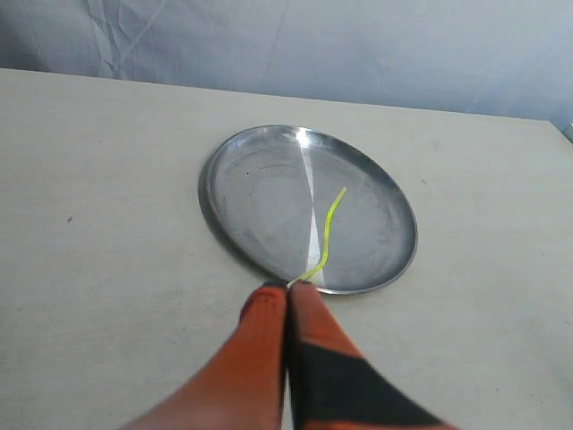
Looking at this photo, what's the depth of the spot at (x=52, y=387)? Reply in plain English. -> About 0.31 m from the camera.
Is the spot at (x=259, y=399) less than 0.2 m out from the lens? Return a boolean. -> true
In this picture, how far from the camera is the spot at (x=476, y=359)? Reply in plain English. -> The depth is 0.44 m.
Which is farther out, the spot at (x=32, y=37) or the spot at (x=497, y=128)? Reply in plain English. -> I'd go with the spot at (x=497, y=128).
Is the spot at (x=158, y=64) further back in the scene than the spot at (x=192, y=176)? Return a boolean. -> true
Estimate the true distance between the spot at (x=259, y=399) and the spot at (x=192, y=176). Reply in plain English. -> My estimate is 0.44 m.
